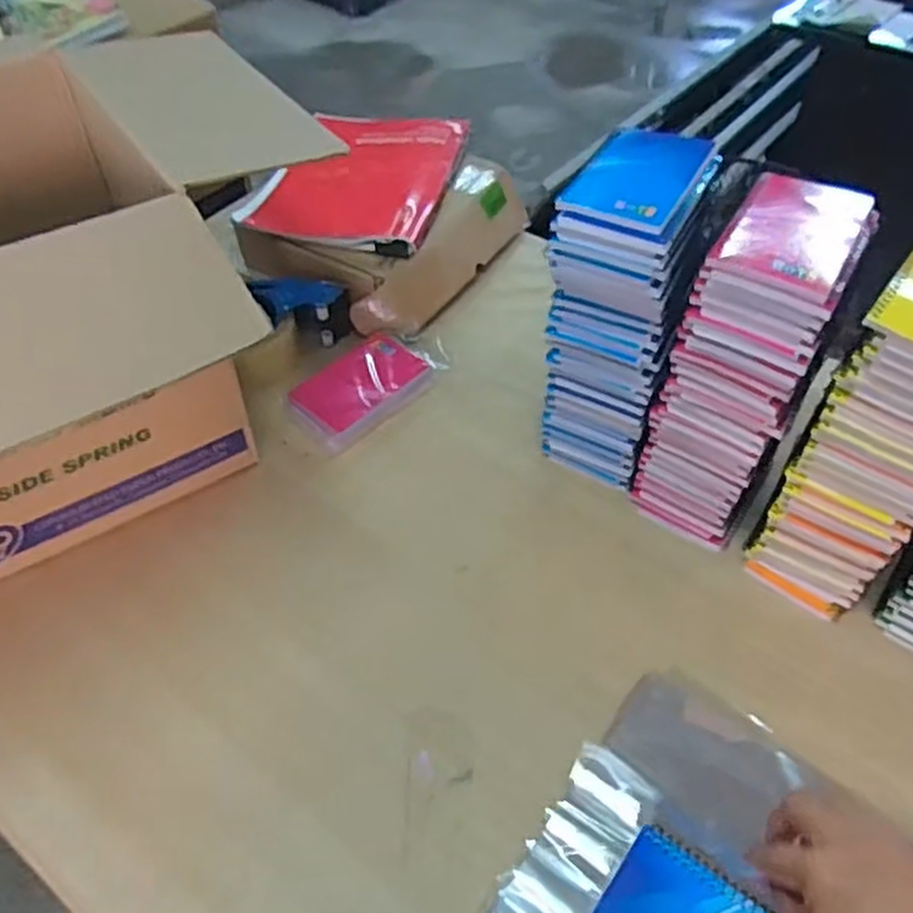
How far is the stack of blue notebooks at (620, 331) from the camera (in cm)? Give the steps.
Edge pixels: (651, 131), (559, 462)
True size ≈ 30.7 cm
Size in pixels = √((651 − 559)² + (462 − 131)²) = 344 px
Focal length ≈ 790 px
Depth = focal length × true size / size in pixels = 790 × 30.7 / 344 = 70.5 cm
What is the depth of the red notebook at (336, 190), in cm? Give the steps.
Edge pixels: (235, 212), (423, 240)
True size ≈ 23.1 cm
Size in pixels = √((423 − 235)² + (240 − 212)²) = 190 px
Depth = focal length × true size / size in pixels = 790 × 23.1 / 190 = 96.0 cm
